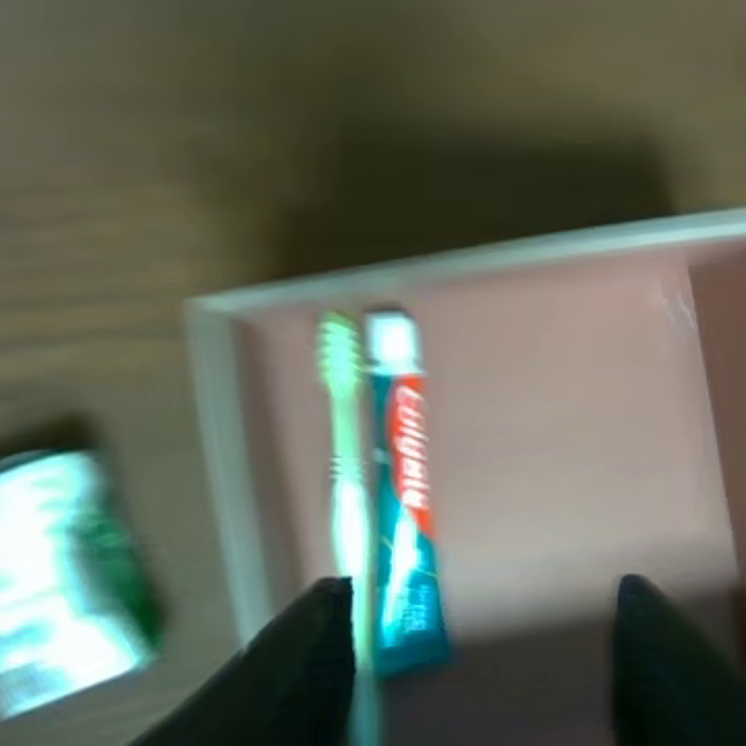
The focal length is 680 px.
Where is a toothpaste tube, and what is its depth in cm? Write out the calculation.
Position in the image: (409, 610)
Endpoints: (403, 313), (412, 667)
Size in the image = √((412 − 403)² + (667 − 313)²) = 354 px
True size ≈ 14.9 cm
Depth = focal length × true size ÷ size in the image = 680 × 14.9 ÷ 354 = 28.6 cm
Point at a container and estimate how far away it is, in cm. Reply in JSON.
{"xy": [643, 448], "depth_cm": 29.9}
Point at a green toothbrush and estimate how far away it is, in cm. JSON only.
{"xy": [340, 338], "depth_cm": 27.3}
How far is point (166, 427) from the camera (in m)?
0.278
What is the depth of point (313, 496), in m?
0.284
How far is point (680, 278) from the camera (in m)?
0.301
